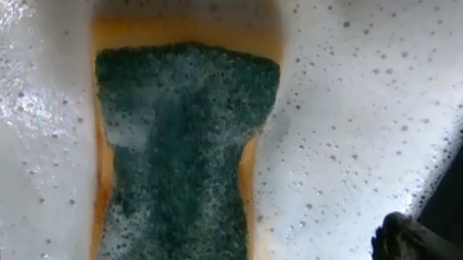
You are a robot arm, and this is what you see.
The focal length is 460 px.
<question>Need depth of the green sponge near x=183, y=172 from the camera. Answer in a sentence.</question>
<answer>The estimated depth of the green sponge near x=183, y=172 from the camera is 13.3 cm.</answer>
